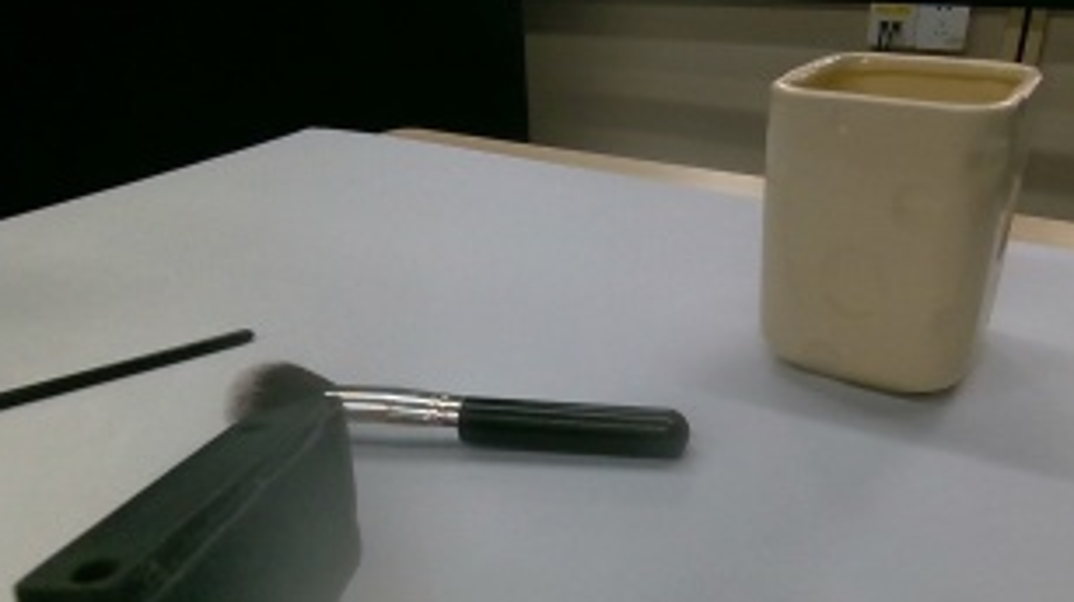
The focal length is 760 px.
Query: teleop here, will the cup fit between the pads at 0.053 meters open?
Result: No.
Query: How much does the cup measure along its longest side in metres? Reply in plain English.
Result: Maybe 0.131 meters.
Query: In the actual world, the cup at pixel (x=893, y=127) is how far from the makeup brush at pixel (x=512, y=425) in metres? Reply in plain English.
Result: Roughly 0.158 meters.
Query: What's the depth of the cup in this frame in metres? Reply in plain English.
Result: Close to 0.237 meters.
